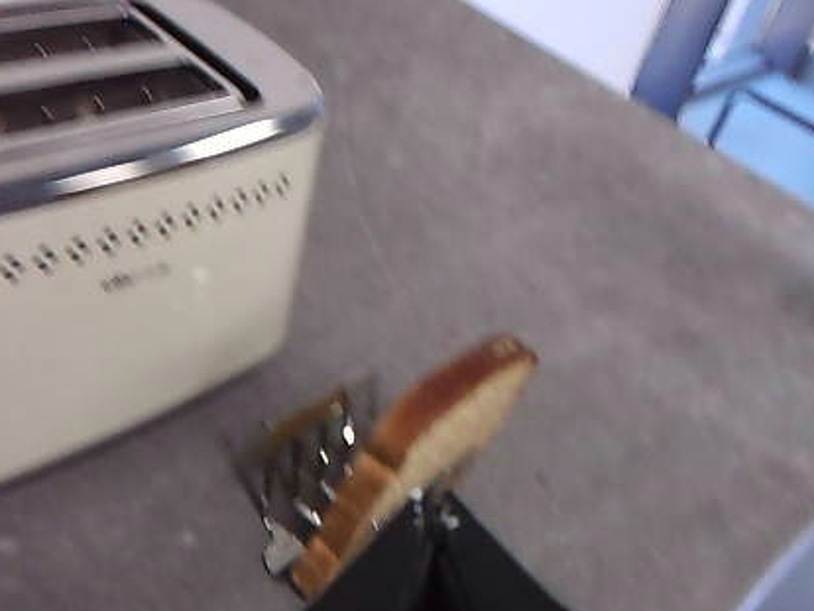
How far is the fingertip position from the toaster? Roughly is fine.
About 26 centimeters straight-line.
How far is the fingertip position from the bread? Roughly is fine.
About 23 centimeters straight-line.
